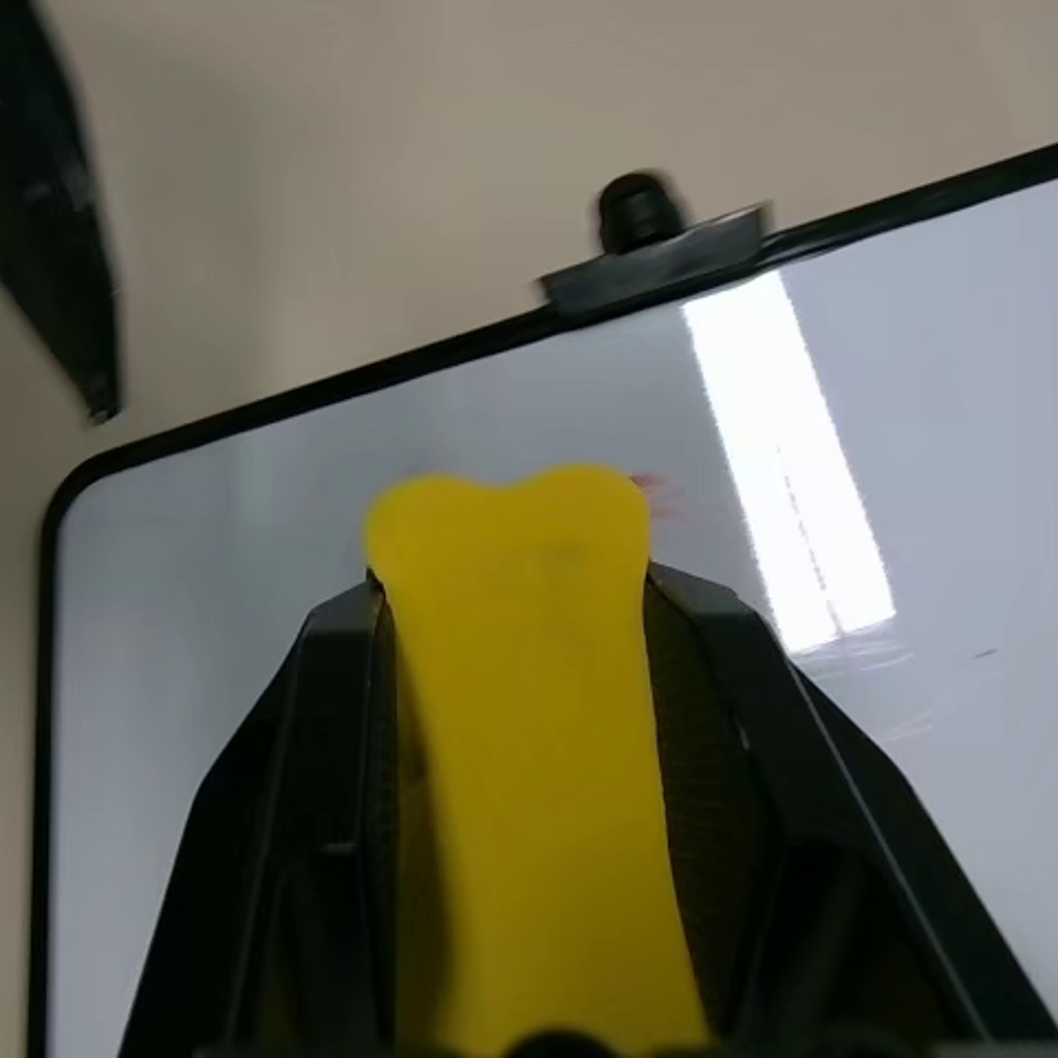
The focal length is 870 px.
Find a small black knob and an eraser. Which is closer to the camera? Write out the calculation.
Small black knob: pixel (635, 210), depth ≈ 12.7 cm
Eraser: pixel (532, 730), depth ≈ 9.0 cm
Comparison: 9.0 < 12.7
Answer: eraser
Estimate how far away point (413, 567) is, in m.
0.098
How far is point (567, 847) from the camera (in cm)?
8.6
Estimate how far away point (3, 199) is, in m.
0.104
